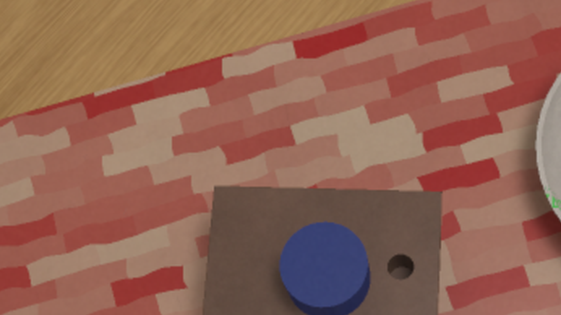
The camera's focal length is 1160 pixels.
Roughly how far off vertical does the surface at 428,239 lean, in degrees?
90

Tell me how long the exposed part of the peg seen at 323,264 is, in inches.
1

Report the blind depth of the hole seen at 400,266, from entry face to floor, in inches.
1

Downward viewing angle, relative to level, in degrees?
68

